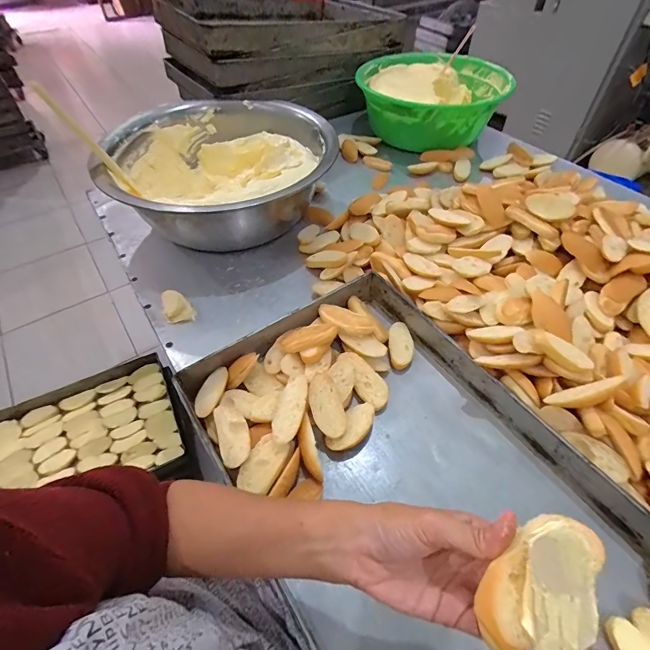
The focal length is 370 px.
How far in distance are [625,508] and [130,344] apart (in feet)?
5.489

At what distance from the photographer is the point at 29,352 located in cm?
147.4

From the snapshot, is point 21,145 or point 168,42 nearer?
point 168,42

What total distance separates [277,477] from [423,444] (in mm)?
205

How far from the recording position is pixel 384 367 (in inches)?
22.94

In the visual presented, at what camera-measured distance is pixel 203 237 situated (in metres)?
0.716

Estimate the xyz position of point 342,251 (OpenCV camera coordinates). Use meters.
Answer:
(0.035, -0.144, 0.732)

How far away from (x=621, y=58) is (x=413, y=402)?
6.546ft

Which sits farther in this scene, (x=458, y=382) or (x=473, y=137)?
(x=473, y=137)

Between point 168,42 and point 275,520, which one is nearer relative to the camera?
point 275,520

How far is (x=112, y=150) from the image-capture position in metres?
0.761

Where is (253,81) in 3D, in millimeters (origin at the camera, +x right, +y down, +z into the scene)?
(-190, -650, 999)

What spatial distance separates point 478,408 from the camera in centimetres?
54.2

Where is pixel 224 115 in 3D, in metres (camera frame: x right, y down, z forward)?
(-0.246, -0.513, 0.917)

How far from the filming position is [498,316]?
0.554m

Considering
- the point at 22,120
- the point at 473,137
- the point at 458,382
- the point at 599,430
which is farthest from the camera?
the point at 22,120

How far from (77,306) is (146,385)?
25.22 inches

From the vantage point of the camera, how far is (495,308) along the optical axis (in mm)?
558

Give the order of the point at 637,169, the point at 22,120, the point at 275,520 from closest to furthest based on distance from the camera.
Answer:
the point at 275,520
the point at 637,169
the point at 22,120

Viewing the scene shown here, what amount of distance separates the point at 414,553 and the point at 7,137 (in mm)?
2857

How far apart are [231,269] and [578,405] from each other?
1.997 ft

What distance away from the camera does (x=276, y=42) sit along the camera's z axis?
96.3 centimetres

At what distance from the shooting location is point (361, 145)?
1057 millimetres
